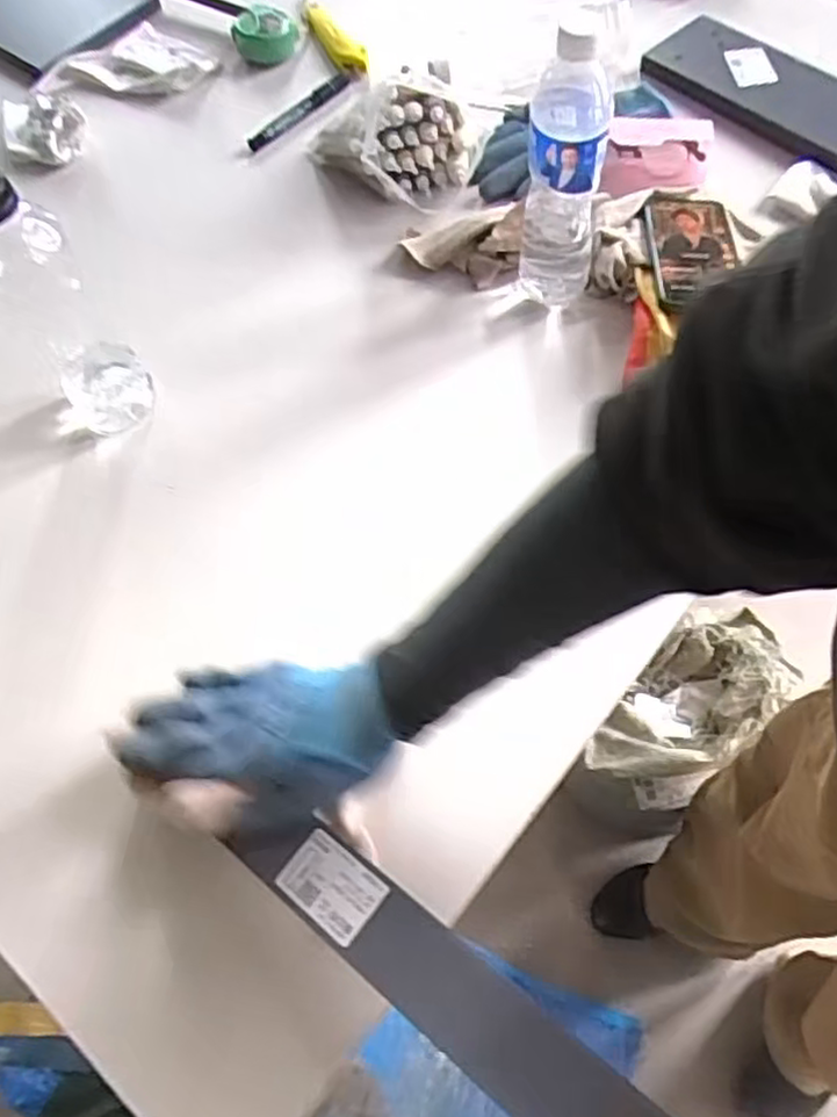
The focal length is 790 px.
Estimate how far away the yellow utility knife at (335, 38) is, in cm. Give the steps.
Edge pixels: (300, 11), (368, 72)
Actual size across the line of sight: about 10.5 cm
Size in the image = sqrt((368 - 300)^2 + (72 - 11)^2) = 91 px
Distance from the camera = focal length * actual size / size in the image = 790 * 10.5 / 91 = 91.2 cm
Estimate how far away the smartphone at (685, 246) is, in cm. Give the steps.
Edge pixels: (676, 195), (676, 313)
Actual size across the line of sight: about 10.3 cm
Size in the image = 313 - 195 = 118 px
Distance from the camera = focal length * actual size / size in the image = 790 * 10.3 / 118 = 69.0 cm
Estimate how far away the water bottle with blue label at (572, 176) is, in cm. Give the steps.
Edge pixels: (578, 12), (557, 307)
Actual size across the line of sight: about 23.9 cm
Size in the image = sqrt((578 - 557)^2 + (307 - 12)^2) = 296 px
Distance from the camera = focal length * actual size / size in the image = 790 * 23.9 / 296 = 63.8 cm
